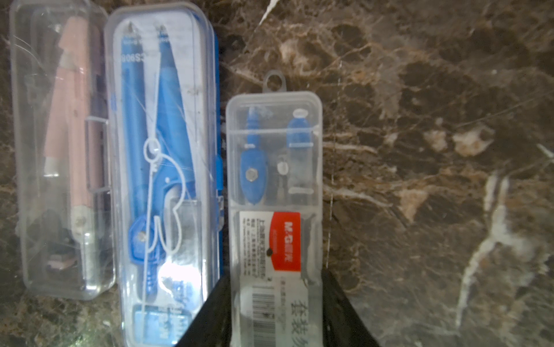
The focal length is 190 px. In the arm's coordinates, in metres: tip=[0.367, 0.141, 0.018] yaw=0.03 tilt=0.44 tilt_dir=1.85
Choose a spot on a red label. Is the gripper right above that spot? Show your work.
Red label: pixel (285, 245)
Spot straight below the gripper: (277, 282)
Offset right in the image ≈ 0.005 m
Offset up in the image ≈ 0.023 m
Image right, in the arm's axes = (cos(yaw), sin(yaw)) = (cos(0.03), sin(0.03)) = (1.000, 0.030)
Image up, in the arm's axes = (-sin(yaw), cos(yaw)) = (-0.030, 1.000)
Move = offset right × image right + offset up × image up = 0.005 × (1.000, 0.030) + 0.023 × (-0.030, 1.000) = (0.004, 0.023) m
Goal = tip + move = (0.367, 0.141) + (0.004, 0.023) = (0.371, 0.164) m
Length of the move = √(0.004² + 0.023²) = 0.023 m
Lined up (within 0.02 m)? 0.023 ≥ 0.02, so no
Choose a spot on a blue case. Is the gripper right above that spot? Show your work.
Blue case: pixel (160, 39)
Spot straight below the gripper: (277, 282)
Offset right in the image ≈ -0.053 m
Offset up in the image ≈ 0.106 m
Image right, in the arm's axes = (cos(yaw), sin(yaw)) = (cos(0.03), sin(0.03)) = (1.000, 0.030)
Image up, in the arm's axes = (-sin(yaw), cos(yaw)) = (-0.030, 1.000)
Move = offset right × image right + offset up × image up = -0.053 × (1.000, 0.030) + 0.106 × (-0.030, 1.000) = (-0.056, 0.104) m
Goal = tip + move = (0.367, 0.141) + (-0.056, 0.104) = (0.311, 0.245) m
Length of the move = √((-0.056)² + 0.104²) = 0.118 m
Lined up (within 0.02 m)? 0.118 ≥ 0.02, so no
